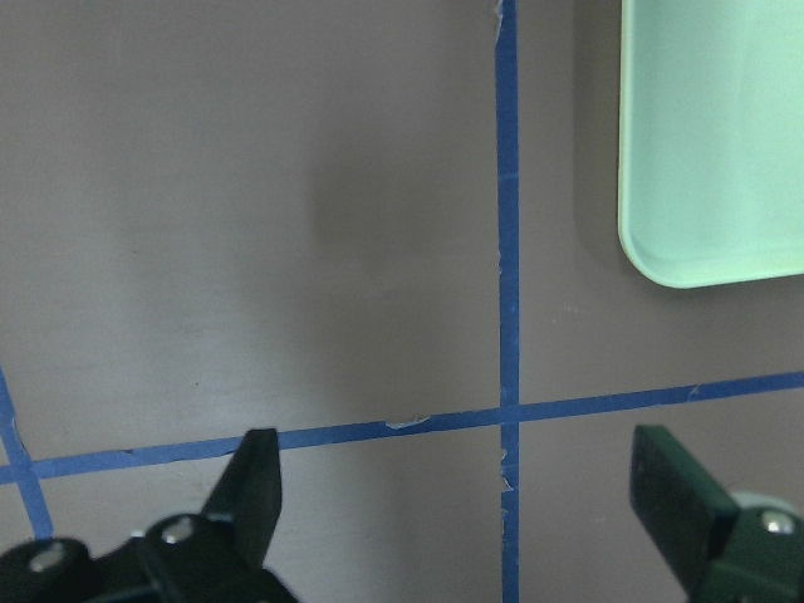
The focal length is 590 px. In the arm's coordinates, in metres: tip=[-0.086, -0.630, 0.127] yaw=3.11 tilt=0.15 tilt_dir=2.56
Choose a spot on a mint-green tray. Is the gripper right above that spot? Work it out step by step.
Mint-green tray: at (712, 68)
Spot straight below the gripper: (407, 308)
Offset right in the picture ≈ 0.138 m
Offset up in the picture ≈ 0.104 m
Picture right, in the arm's axes = (cos(yaw), sin(yaw)) = (cos(3.11), sin(3.11)) = (-1.000, 0.032)
Picture up, in the arm's axes = (-sin(yaw), cos(yaw)) = (-0.032, -1.000)
Move = offset right · picture right + offset up · picture up = 0.138 · (-1.000, 0.032) + 0.104 · (-0.032, -1.000) = (-0.141, -0.100) m
Goal = tip + move = (-0.086, -0.630) + (-0.141, -0.100) = (-0.227, -0.730) m
Length of the move = √((-0.141)² + (-0.100)²) = 0.173 m
Lined up (within 0.02 m)? 0.173 ≥ 0.02, so no
